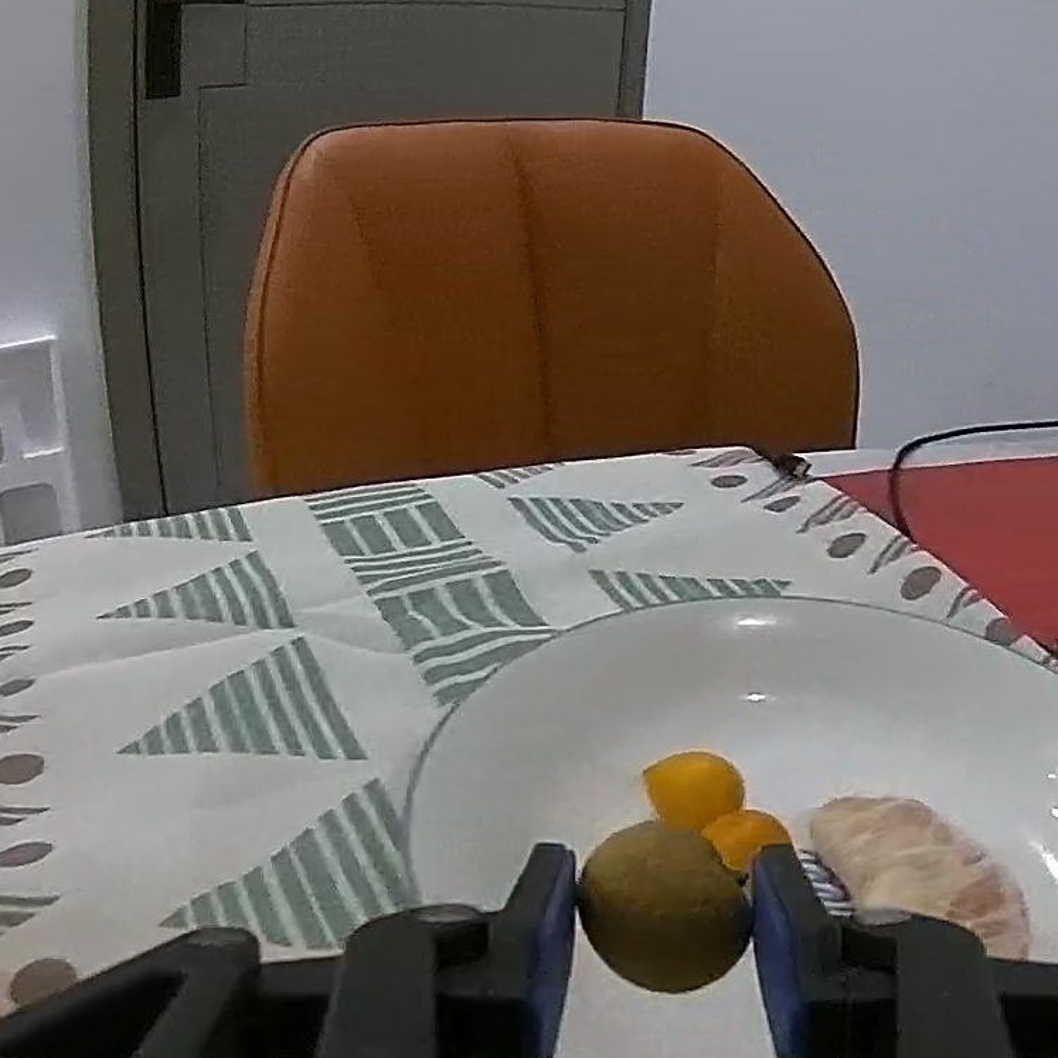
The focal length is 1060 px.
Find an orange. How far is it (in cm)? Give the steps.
Pixel: (690, 788)
Edges: (653, 807), (736, 769)
Size in the image = √((736 − 653)² + (807 − 769)²) = 91 px
Actual size ≈ 2.4 cm
Distance from the camera = focal length × actual size ÷ size in the image = 1060 × 2.4 ÷ 91 = 28.0 cm
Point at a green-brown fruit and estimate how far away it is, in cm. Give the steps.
Pixel: (659, 902)
Edges: (611, 837), (711, 979)
Size in the image = √((711 − 611)² + (979 − 837)²) = 174 px
Actual size ≈ 2.4 cm
Distance from the camera = focal length × actual size ÷ size in the image = 1060 × 2.4 ÷ 174 = 14.6 cm
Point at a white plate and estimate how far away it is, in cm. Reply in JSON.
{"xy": [832, 698], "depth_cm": 32.3}
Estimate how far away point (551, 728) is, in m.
0.289
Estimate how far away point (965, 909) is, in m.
0.243
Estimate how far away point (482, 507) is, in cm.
46.9
